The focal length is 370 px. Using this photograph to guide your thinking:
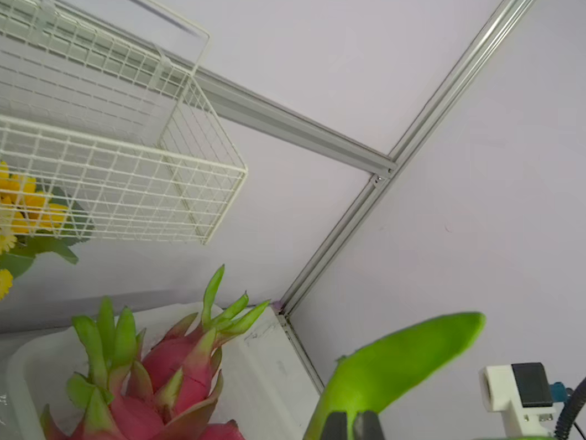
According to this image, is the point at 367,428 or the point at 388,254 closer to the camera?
the point at 367,428

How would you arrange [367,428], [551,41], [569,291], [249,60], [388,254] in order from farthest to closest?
[388,254]
[551,41]
[569,291]
[249,60]
[367,428]

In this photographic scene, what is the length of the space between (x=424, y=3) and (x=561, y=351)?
52.0 centimetres

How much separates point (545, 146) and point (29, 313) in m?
0.772

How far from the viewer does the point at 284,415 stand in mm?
526

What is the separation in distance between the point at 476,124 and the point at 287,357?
0.553m

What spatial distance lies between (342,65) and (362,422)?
1.611 feet

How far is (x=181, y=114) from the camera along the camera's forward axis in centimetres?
44.2

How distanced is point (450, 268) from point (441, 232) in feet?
0.208

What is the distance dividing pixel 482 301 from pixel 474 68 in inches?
15.01

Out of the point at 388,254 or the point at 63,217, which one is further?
the point at 388,254

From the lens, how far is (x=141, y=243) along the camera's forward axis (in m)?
0.566

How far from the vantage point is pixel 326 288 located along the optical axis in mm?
830

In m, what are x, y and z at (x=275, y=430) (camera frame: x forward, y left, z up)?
(0.524, 0.021, -0.273)

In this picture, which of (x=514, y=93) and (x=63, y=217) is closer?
(x=63, y=217)

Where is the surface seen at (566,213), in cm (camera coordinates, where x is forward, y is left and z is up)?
(50.6, -41.8, 1.0)

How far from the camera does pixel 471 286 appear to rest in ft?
1.977

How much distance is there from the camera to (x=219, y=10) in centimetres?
39.4

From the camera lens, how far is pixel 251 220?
64.9cm

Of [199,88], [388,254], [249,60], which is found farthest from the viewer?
[388,254]

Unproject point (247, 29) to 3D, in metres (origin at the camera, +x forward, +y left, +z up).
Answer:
(0.419, 0.045, 0.193)

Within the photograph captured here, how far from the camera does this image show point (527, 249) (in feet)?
1.780

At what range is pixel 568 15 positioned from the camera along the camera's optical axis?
20.69 inches
